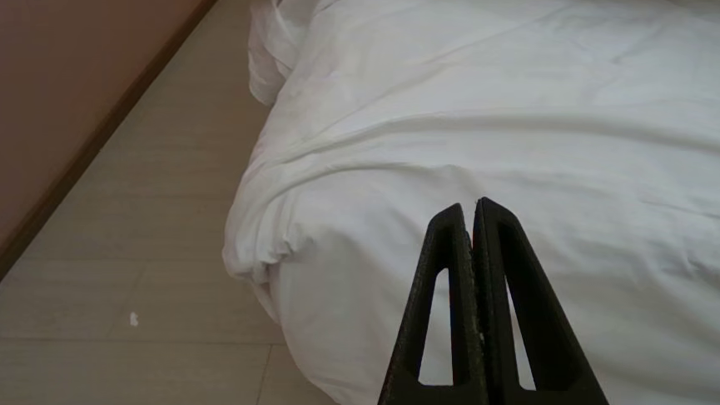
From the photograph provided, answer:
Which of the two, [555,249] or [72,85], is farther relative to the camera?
[72,85]

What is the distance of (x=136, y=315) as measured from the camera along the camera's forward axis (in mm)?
1050

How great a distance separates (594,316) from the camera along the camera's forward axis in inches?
14.78

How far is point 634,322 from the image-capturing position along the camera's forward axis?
37.0 centimetres

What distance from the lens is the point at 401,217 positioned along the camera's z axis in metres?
0.38

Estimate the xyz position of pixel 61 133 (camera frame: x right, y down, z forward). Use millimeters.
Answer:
(-687, -155, 1354)

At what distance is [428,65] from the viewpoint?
0.46 m

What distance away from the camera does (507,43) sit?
49.3cm

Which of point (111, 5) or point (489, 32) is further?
point (111, 5)

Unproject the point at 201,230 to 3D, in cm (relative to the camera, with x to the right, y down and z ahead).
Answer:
(-33.1, 6.1, 118.6)

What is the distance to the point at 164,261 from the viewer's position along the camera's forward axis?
113.7 centimetres

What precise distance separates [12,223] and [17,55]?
1.145ft

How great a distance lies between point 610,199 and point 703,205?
0.206ft

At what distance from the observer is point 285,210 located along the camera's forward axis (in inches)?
15.58

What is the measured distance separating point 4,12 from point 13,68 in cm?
10.7

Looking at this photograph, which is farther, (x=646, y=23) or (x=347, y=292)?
(x=646, y=23)

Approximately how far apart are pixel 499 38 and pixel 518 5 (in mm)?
88
